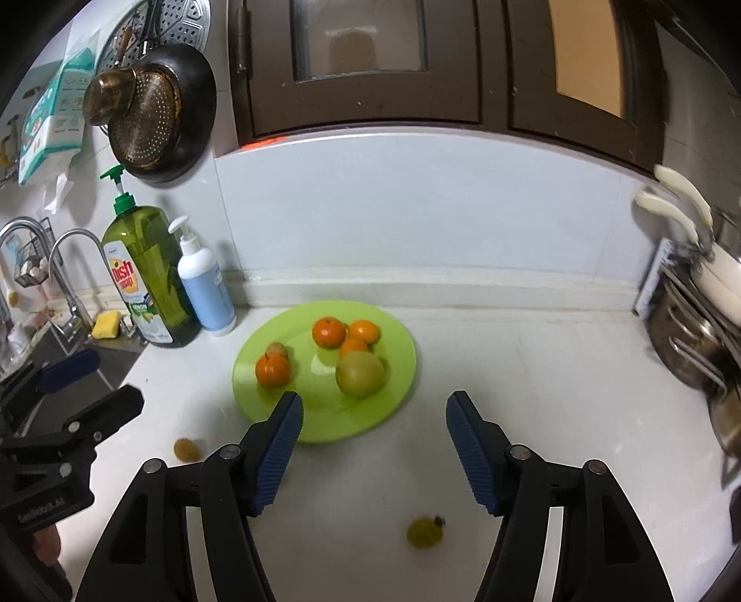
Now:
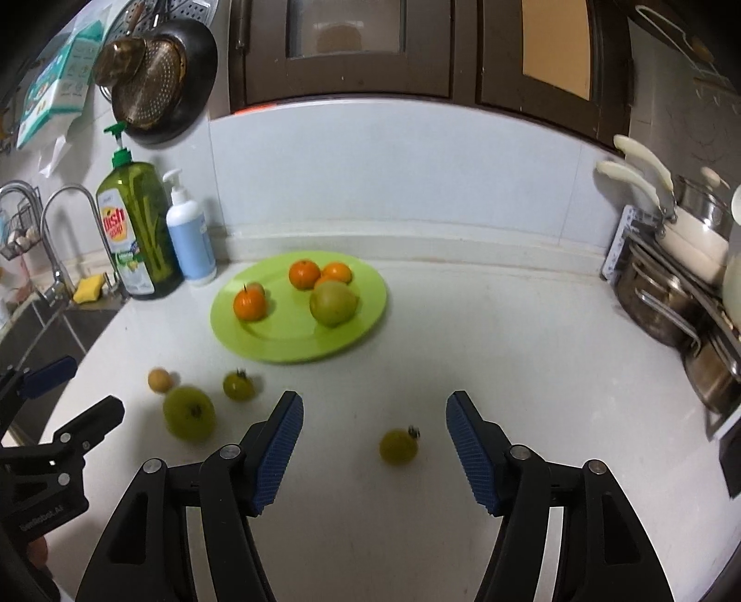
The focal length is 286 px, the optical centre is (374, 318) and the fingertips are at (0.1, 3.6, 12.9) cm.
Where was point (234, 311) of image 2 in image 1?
[256, 377]
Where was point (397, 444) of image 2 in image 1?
[423, 532]
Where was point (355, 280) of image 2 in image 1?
[383, 340]
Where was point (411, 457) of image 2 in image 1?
[435, 542]
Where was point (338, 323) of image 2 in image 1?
[366, 395]
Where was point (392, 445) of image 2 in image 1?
[419, 533]
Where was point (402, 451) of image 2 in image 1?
[428, 538]
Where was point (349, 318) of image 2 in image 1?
[378, 390]
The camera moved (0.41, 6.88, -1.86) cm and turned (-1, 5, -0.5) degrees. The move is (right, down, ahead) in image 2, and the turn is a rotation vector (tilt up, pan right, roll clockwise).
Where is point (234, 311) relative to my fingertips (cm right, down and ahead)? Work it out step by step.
Same point in image 1: (256, 377)
Lens distortion: too large to triangulate
Depth by eye ≈ 31.1 cm
Right of the camera ≈ -16.6 cm
Down from the camera ≈ -0.8 cm
From the fingertips = (right, down, depth) − fingertips = (-16.6, -0.8, 31.1) − (0.1, 3.6, 12.9) = (-16.7, -4.4, 18.2) cm
Would closing now pinch that exact spot? no
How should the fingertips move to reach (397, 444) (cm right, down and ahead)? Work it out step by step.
Same point in image 1: (423, 532)
Lens distortion: too large to triangulate
Depth by eye ≈ 19.4 cm
Right of the camera ≈ 1.7 cm
Down from the camera ≈ 9.2 cm
From the fingertips = (right, down, depth) − fingertips = (1.7, 9.2, 19.4) − (0.1, 3.6, 12.9) = (1.6, 5.6, 6.5) cm
Would closing now pinch that exact spot? no
